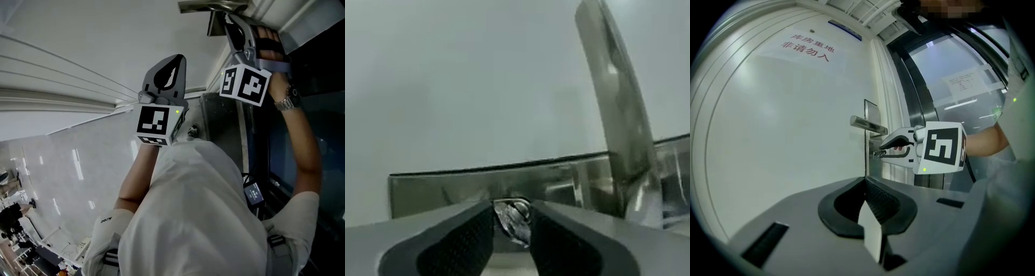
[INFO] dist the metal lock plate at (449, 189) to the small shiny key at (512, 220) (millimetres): 60
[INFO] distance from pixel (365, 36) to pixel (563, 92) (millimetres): 328
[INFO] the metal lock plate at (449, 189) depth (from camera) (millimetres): 158
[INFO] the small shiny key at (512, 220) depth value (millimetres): 146
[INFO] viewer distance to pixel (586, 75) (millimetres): 153
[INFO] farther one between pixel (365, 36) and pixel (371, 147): pixel (365, 36)
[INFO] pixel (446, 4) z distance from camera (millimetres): 197
